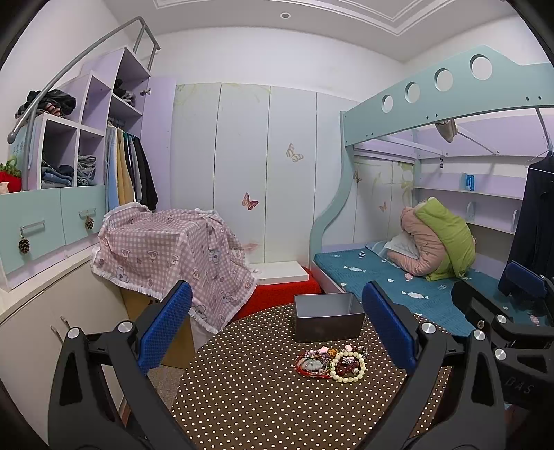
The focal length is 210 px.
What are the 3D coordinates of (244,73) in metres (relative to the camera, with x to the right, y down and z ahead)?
(-0.264, -1.223, 1.424)

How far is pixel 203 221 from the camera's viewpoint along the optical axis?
1140 millimetres

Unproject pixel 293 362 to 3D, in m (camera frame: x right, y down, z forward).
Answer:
(0.029, 0.257, 0.331)

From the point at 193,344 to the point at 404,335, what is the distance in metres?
1.10

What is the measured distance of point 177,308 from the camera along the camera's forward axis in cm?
9.2

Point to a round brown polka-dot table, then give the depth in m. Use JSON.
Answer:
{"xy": [249, 398], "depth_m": 0.244}

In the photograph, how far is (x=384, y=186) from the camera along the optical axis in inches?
70.70

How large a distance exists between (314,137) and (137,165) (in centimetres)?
134.3

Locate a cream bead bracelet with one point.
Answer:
(347, 367)

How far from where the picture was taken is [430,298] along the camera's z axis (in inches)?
36.80

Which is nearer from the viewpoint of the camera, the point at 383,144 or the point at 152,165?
the point at 152,165

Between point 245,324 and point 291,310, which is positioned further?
point 291,310

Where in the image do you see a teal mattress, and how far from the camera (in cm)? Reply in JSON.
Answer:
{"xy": [398, 287], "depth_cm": 110.9}

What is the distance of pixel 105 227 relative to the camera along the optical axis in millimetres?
786

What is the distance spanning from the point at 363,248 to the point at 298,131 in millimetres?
1182

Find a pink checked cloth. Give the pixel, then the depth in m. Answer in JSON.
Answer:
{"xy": [173, 249], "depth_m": 0.809}

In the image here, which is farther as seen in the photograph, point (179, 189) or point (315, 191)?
point (315, 191)

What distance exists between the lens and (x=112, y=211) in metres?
0.84

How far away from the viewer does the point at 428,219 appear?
1237 mm

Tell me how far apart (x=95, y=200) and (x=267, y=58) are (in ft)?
5.51

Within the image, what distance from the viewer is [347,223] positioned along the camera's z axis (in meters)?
1.78
